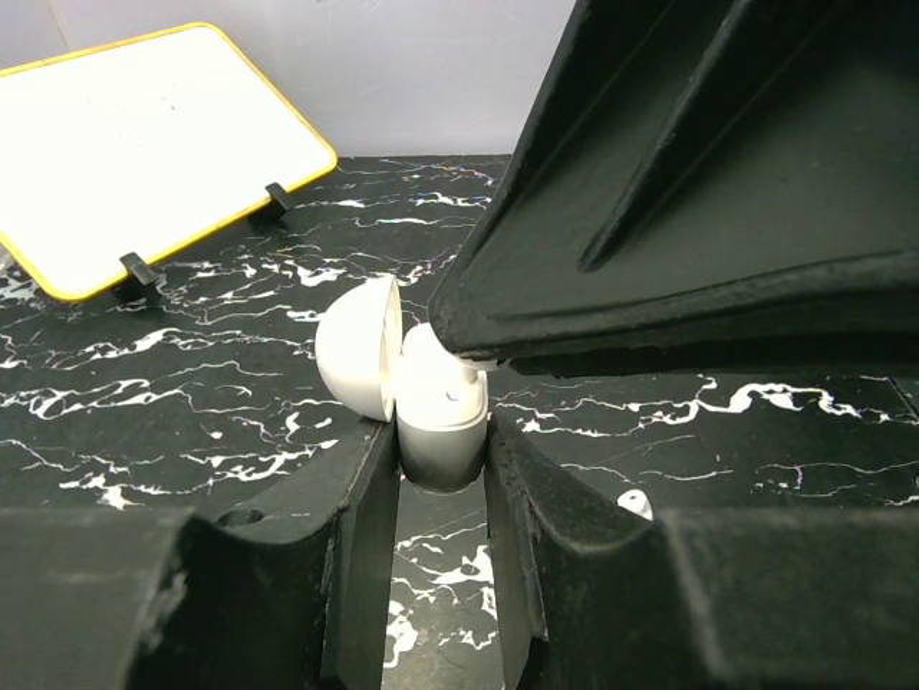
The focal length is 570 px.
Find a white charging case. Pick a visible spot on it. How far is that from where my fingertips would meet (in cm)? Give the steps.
Where the fingertips would meet: pixel (442, 420), depth ≈ 14.9 cm
White charging case: pixel (375, 373), depth ≈ 11.6 cm
Forward = object depth - fingertip depth = 11.6 - 14.9 = -3.3 cm
Right of the fingertips ≈ -1.3 cm
Down from the fingertips ≈ -1.4 cm
Straight-line distance = sqrt(forward^2 + right^2 + down^2) = sqrt((-3.3)^2 + (-1.3)^2 + (-1.4)^2) = 3.8 cm
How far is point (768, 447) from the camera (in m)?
0.338
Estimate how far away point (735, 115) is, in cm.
7.0
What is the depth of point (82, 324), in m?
0.443
